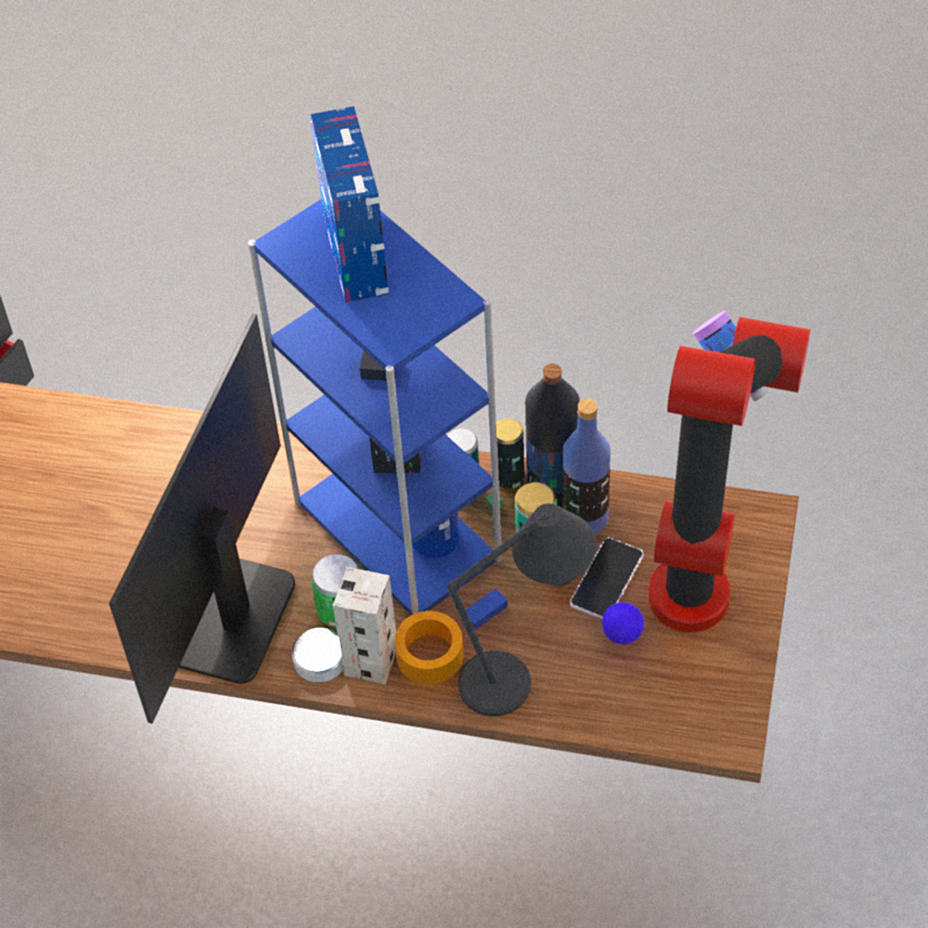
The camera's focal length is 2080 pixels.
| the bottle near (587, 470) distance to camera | 3.3m |
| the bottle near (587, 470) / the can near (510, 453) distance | 0.2m |
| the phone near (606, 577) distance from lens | 3.4m |
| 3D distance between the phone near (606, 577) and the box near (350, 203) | 0.9m |
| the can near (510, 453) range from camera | 3.4m |
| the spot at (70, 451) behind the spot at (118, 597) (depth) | 0.7m |
